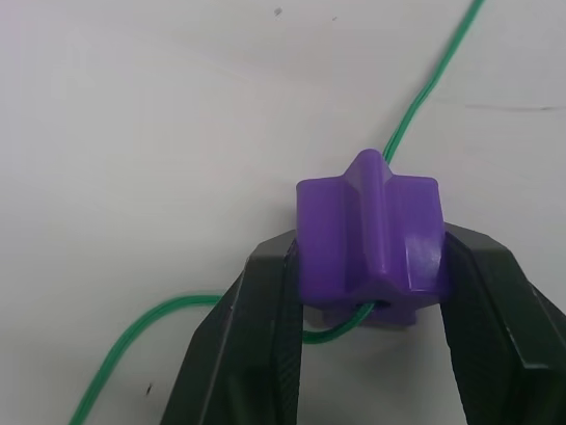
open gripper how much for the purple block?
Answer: 1.2 inches
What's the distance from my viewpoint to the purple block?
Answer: 3.0 inches
